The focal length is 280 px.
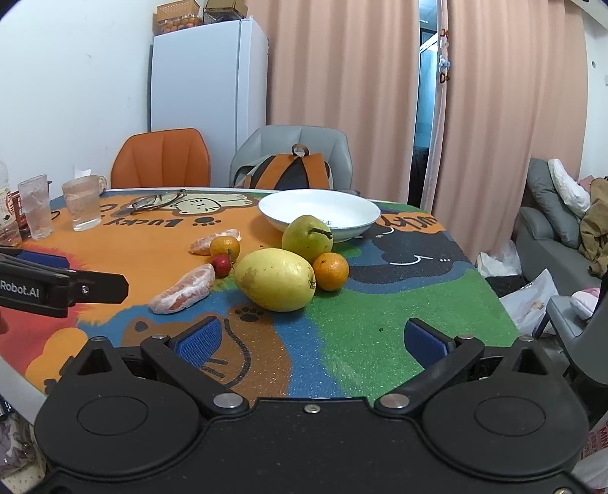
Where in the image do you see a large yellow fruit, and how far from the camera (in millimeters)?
(274, 279), 248 millimeters

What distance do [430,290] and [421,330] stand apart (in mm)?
241

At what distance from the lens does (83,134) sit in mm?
758

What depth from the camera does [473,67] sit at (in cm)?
127.1

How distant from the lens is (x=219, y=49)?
101.7 cm

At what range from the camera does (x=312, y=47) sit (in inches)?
54.05

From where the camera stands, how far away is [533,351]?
6.6 centimetres

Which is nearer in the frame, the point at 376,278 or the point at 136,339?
the point at 136,339

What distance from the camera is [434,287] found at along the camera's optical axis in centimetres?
33.3

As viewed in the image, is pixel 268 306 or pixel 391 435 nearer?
pixel 391 435

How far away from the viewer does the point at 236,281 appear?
0.273m

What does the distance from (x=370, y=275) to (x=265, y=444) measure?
0.321 meters

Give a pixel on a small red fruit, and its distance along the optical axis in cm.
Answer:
(221,265), 32.2 cm

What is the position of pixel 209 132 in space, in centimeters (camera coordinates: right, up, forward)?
(-48.3, 55.7, 119.1)

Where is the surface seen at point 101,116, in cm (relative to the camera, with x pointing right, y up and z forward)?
(-88.0, 56.0, 84.0)

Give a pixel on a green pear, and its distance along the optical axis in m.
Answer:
(307, 238), 0.308 m

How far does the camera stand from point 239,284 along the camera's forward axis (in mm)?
269

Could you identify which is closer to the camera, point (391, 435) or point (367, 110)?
point (391, 435)

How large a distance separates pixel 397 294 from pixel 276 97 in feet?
5.160

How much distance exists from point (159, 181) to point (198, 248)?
1.002 meters

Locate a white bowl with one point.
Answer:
[319, 213]
